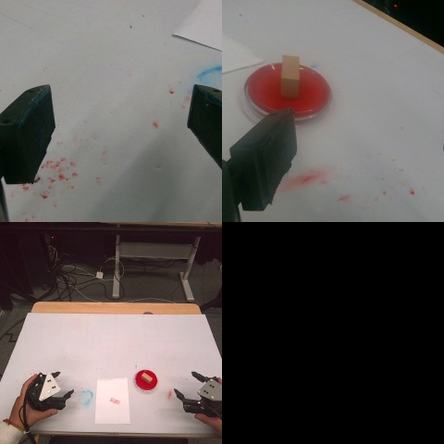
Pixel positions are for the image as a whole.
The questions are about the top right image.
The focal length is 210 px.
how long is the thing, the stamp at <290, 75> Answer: About 3.9 centimetres, I think.
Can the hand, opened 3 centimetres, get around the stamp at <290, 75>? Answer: yes
